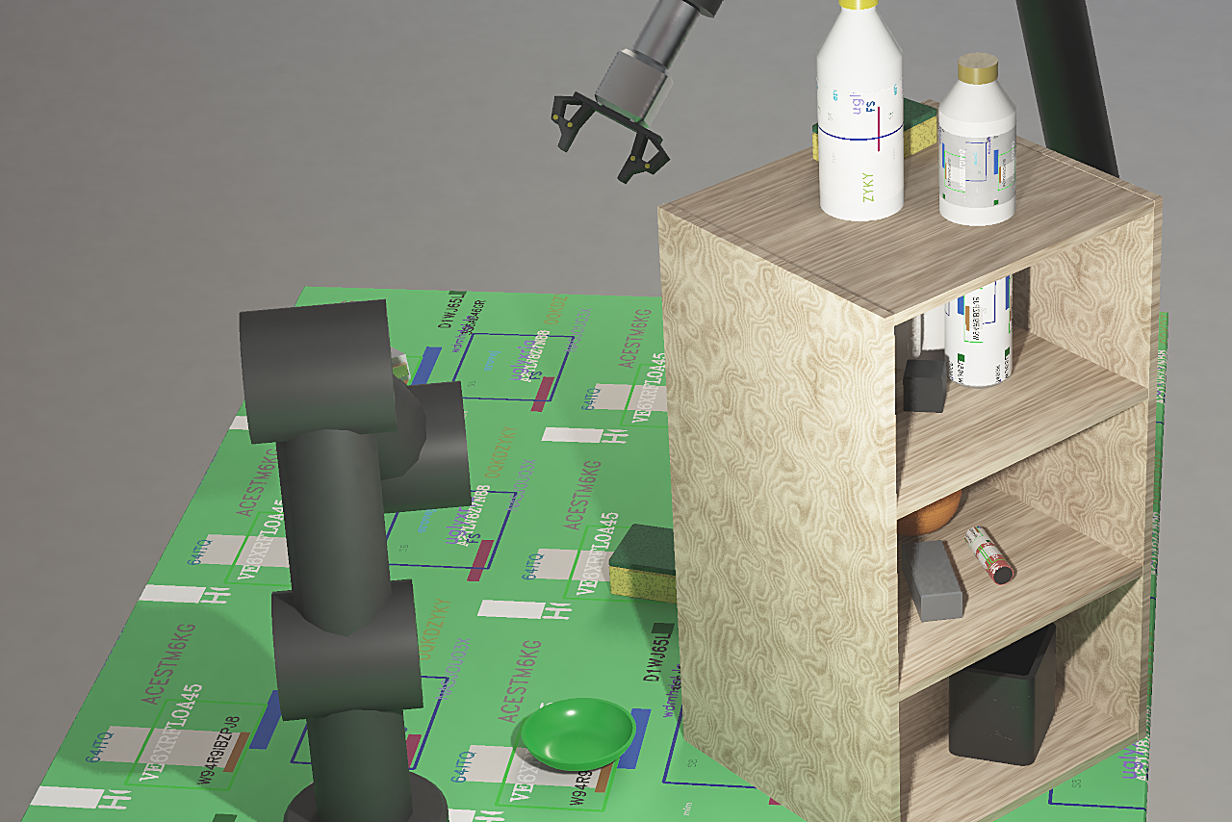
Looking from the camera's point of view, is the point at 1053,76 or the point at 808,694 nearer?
the point at 808,694

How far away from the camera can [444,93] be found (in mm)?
6226

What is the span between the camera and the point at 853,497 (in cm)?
252.3

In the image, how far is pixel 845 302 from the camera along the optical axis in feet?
8.026

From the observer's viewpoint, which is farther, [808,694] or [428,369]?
[428,369]

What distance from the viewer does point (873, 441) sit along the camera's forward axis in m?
2.478

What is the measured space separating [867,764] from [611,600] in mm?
468

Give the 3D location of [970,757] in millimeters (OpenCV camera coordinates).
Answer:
(295, 288, 2781)

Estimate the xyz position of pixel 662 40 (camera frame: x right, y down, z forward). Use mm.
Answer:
(42, -331, 2993)

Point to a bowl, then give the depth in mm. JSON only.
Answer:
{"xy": [578, 733], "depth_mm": 2850}

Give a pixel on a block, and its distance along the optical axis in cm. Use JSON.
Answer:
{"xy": [932, 580], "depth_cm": 267.1}

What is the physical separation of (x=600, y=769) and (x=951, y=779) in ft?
0.966

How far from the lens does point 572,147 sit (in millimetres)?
5987

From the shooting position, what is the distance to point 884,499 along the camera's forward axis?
2.492 meters

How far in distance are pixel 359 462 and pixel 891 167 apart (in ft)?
1.517

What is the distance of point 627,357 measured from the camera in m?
3.445

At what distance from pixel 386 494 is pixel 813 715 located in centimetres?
38.4

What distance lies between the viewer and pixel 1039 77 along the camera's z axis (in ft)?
10.445

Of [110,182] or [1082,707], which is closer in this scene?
[1082,707]
